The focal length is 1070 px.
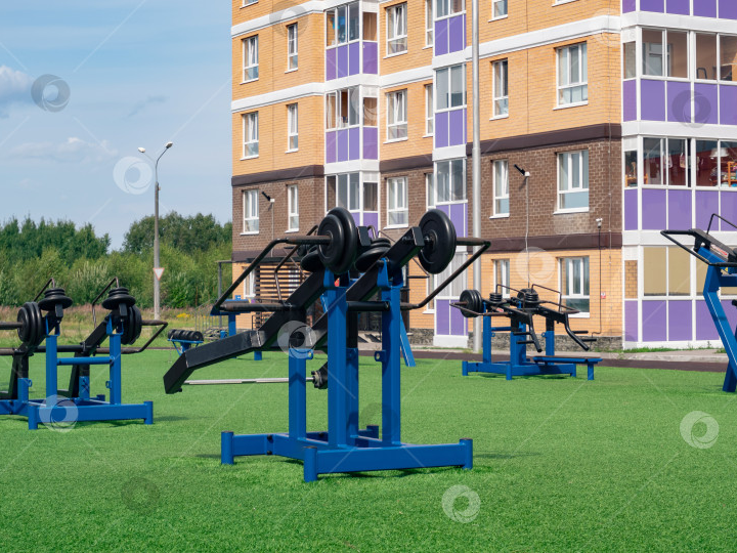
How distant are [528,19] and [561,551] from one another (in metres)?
27.8

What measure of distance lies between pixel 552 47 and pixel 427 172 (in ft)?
22.1

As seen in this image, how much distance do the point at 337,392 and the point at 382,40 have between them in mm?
31341

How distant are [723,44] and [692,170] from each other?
12.9 feet

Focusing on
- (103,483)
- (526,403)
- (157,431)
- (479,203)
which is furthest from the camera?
(479,203)

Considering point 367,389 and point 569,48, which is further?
point 569,48

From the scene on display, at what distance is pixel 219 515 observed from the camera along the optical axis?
6.48m

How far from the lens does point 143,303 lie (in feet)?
206

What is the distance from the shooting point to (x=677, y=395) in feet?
50.0

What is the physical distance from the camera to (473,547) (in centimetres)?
563

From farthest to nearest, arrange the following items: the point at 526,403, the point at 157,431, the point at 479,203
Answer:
the point at 479,203 → the point at 526,403 → the point at 157,431

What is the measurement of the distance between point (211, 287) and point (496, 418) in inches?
2396

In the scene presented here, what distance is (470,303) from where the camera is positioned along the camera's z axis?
18.8m

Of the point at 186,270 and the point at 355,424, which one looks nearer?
the point at 355,424

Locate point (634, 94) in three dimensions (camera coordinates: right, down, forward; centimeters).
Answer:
(734, -502, 2952)

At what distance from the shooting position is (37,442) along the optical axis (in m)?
10.3

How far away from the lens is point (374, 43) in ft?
125

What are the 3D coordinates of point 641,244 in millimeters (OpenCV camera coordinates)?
(7483, -885, 29315)

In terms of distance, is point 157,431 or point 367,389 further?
point 367,389

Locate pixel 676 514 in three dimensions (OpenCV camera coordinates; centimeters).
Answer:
(187, 145, 651)

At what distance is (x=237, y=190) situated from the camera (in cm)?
4256

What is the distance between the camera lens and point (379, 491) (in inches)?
286

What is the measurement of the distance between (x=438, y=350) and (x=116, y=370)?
20.8m
